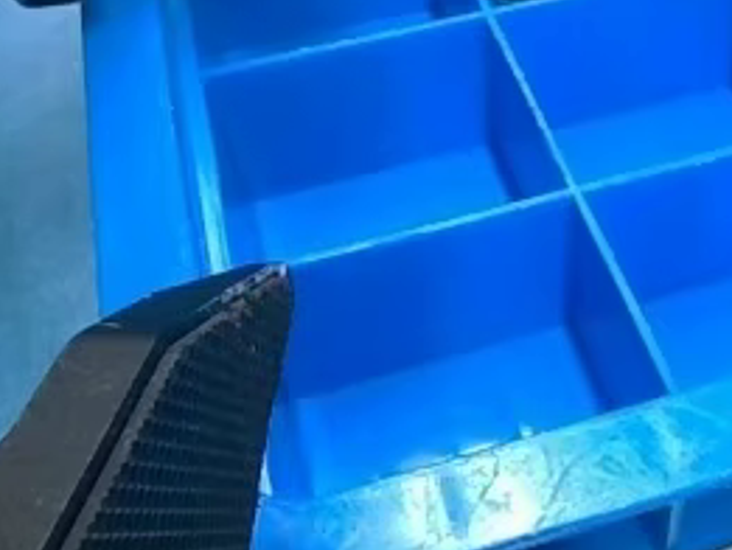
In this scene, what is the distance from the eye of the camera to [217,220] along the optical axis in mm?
178

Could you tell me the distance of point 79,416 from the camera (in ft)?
0.244

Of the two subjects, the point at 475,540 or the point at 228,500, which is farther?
the point at 475,540

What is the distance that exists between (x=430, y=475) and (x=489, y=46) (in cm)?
11.0

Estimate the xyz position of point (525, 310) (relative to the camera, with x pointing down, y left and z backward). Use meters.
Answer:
(0.006, -0.030, -0.206)

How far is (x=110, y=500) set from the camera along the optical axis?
0.070 metres

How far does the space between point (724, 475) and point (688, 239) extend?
3.11 inches

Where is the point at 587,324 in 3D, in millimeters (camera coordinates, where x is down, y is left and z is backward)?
(9, -39, -196)

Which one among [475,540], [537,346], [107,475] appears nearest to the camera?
[107,475]

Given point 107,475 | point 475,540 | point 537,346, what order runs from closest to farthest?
1. point 107,475
2. point 475,540
3. point 537,346

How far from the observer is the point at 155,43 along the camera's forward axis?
0.654 ft

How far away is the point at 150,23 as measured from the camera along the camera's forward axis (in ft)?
0.667

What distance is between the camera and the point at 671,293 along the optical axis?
0.698 feet

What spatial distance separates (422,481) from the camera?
0.135 m

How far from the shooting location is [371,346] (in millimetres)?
204

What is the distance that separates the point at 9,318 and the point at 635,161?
13.6 centimetres

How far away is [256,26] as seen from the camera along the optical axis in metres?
0.266

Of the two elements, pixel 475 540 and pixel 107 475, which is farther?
pixel 475 540

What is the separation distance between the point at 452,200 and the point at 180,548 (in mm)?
161

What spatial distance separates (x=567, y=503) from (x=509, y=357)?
8.1 cm

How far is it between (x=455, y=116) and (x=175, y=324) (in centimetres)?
15.7

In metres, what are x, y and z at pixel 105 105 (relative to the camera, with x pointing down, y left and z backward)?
(-0.029, 0.043, -0.191)
